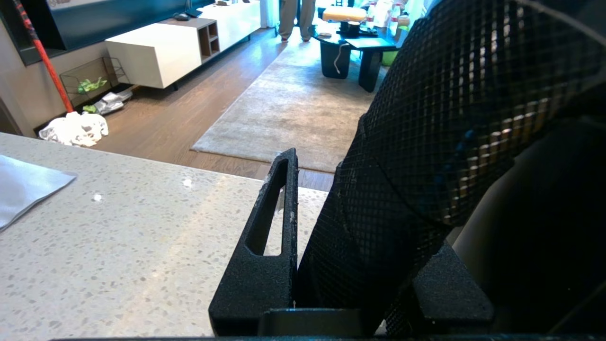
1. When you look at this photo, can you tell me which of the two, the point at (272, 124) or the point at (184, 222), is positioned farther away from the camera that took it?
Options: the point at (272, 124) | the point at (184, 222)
the point at (272, 124)
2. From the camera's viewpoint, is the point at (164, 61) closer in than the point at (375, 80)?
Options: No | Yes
Yes
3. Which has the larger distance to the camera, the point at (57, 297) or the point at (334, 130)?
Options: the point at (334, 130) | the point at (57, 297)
the point at (334, 130)
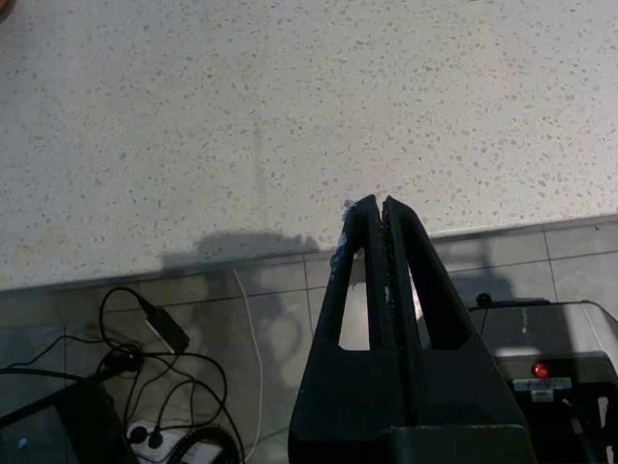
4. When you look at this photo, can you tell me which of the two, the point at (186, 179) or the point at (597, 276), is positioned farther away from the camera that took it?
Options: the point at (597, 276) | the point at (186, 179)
the point at (597, 276)
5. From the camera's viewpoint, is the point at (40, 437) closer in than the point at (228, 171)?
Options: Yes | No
No
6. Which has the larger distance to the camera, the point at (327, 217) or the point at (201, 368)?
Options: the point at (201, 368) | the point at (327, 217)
the point at (201, 368)
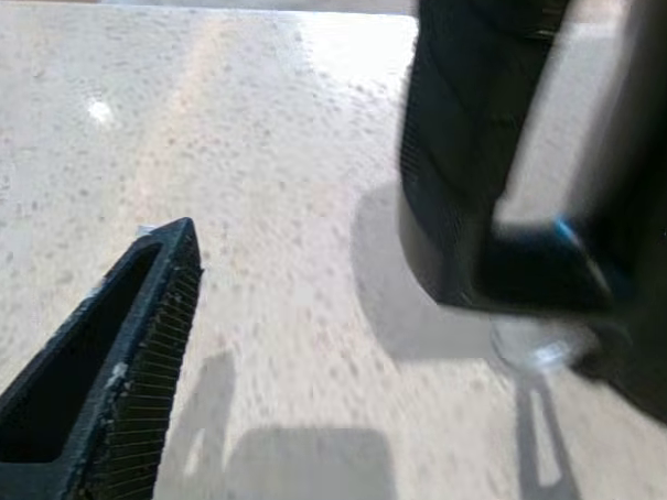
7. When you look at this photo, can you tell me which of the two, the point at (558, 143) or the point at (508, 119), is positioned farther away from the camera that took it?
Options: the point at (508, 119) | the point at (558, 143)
the point at (558, 143)
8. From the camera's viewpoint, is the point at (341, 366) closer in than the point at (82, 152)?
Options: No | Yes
Yes
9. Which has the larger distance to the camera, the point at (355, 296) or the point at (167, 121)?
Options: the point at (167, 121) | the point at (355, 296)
the point at (167, 121)
